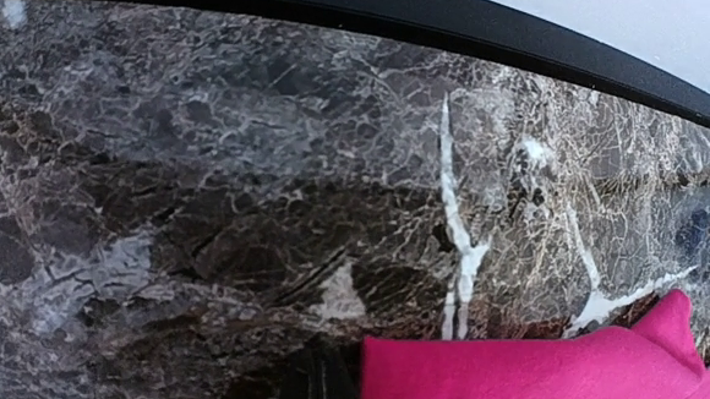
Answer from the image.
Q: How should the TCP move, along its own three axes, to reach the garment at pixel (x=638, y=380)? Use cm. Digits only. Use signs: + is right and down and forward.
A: (11.6, 3.2, -0.4)
